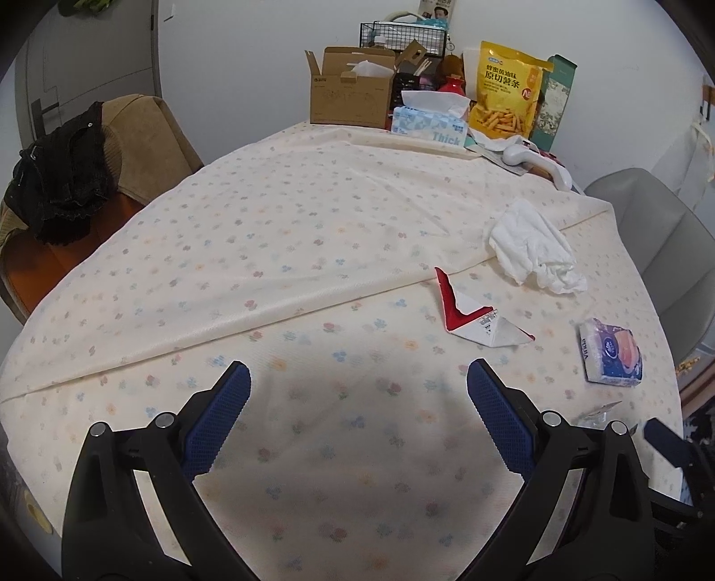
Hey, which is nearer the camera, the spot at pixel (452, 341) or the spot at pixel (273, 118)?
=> spot at pixel (452, 341)
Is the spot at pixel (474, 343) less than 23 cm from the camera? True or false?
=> True
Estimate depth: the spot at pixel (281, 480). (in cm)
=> 10.6
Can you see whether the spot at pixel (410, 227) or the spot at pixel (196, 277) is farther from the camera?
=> spot at pixel (410, 227)
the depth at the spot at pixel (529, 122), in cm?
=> 55.7
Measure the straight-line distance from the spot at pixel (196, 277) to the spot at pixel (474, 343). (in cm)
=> 21.1
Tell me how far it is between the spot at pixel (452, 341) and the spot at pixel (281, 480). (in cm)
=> 13.2
